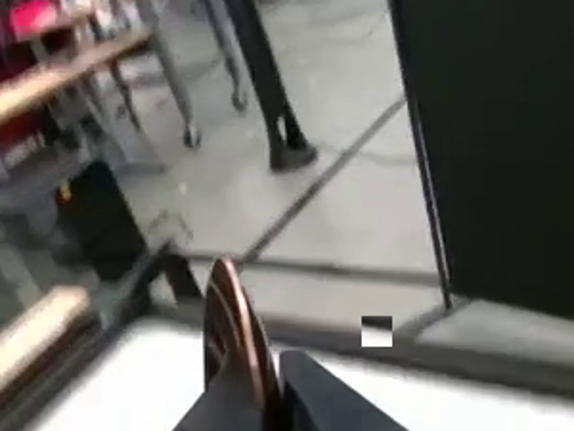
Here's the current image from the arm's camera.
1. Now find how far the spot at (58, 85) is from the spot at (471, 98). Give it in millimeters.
~2543 mm
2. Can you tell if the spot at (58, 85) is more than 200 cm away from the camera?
yep
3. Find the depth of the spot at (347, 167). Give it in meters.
~2.953 m
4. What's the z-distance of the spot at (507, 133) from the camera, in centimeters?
~142.8 cm
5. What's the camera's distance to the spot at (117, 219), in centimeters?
~256.2 cm
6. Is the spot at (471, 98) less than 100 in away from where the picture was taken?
yep
